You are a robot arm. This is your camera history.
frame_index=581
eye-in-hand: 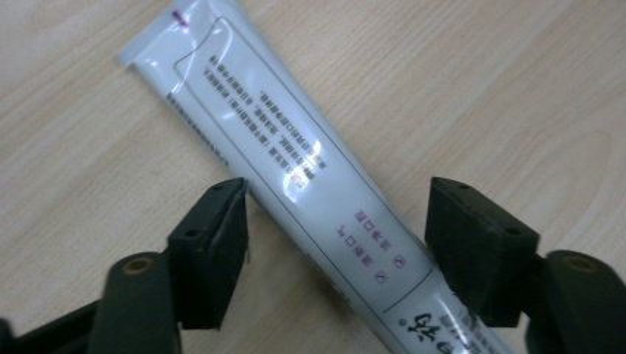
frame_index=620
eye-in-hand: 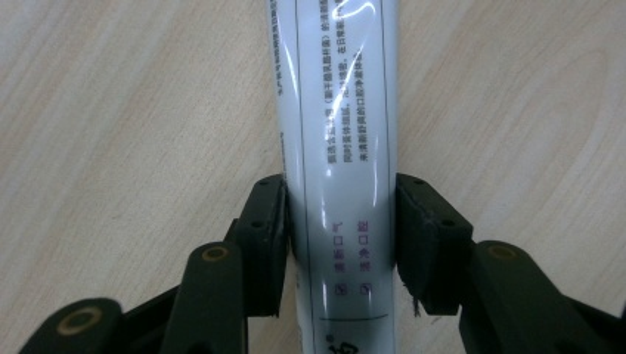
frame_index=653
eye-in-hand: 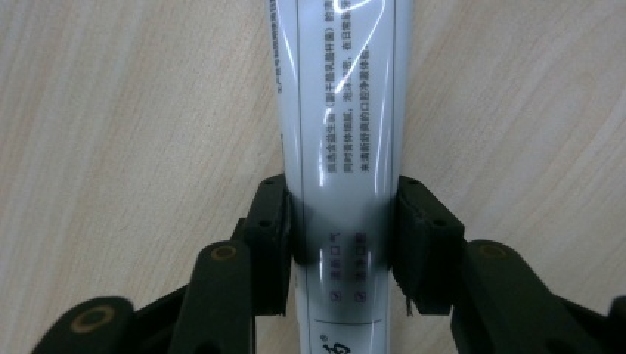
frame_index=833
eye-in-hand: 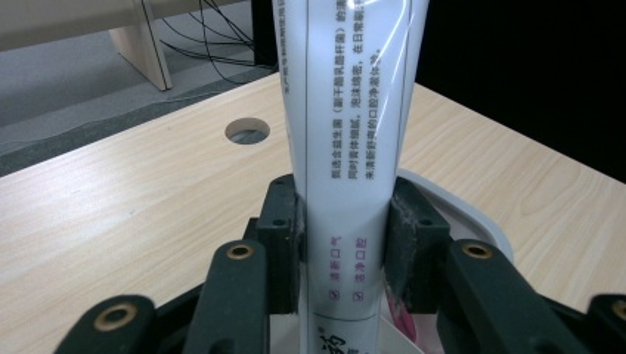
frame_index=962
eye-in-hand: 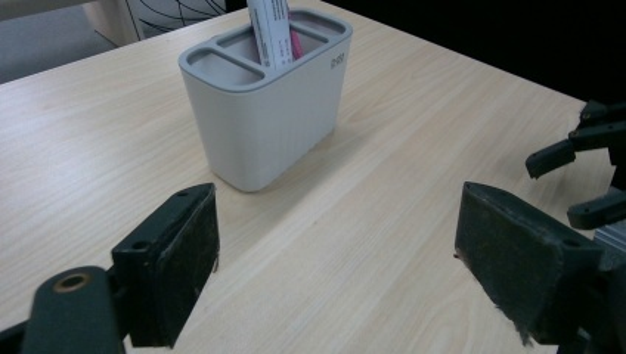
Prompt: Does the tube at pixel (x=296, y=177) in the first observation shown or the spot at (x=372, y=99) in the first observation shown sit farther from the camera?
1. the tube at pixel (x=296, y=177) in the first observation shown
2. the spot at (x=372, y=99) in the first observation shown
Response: 2. the spot at (x=372, y=99) in the first observation shown

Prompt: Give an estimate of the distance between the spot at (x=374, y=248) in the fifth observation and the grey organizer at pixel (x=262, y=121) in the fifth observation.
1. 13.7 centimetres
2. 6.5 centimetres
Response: 1. 13.7 centimetres

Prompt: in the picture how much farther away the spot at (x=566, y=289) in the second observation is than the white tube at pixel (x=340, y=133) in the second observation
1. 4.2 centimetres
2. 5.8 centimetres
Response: 1. 4.2 centimetres

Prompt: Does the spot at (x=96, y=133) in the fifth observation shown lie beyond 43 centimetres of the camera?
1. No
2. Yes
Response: 1. No

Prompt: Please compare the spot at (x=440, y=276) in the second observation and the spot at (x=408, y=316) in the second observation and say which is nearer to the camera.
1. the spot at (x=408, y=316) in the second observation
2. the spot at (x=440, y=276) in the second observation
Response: 2. the spot at (x=440, y=276) in the second observation

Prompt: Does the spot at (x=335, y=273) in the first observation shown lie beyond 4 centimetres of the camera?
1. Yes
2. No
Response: 1. Yes

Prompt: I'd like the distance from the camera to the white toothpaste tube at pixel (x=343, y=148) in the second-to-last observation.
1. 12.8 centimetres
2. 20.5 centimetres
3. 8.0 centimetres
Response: 3. 8.0 centimetres

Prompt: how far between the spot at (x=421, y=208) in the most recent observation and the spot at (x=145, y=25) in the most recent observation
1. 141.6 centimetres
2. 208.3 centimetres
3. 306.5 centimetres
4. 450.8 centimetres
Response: 2. 208.3 centimetres

